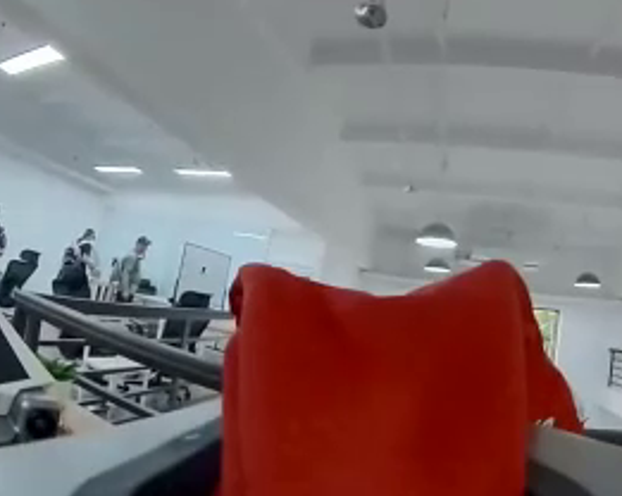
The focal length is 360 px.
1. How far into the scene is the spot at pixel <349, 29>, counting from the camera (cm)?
290.4cm
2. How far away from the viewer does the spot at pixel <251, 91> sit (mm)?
2957mm
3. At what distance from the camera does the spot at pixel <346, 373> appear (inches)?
3.1in
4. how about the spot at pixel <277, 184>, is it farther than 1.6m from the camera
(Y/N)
Y
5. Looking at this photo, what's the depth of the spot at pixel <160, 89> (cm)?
210.9cm
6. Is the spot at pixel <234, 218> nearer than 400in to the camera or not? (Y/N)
Y
